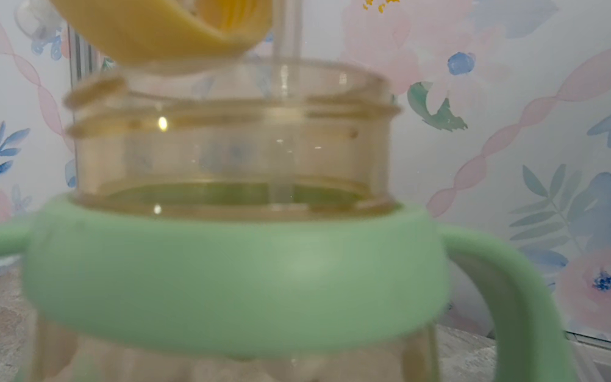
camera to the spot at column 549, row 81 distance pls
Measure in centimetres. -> Depth: 55.0 centimetres.
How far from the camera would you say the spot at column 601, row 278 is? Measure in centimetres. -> Maybe 59.9 centimetres.
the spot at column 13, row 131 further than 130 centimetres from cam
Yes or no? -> No.
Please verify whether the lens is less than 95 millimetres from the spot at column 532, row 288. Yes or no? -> Yes.
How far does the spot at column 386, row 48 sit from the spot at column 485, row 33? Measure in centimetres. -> Somewhere around 11.4 centimetres.
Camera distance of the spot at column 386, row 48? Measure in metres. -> Its depth is about 0.578 metres.
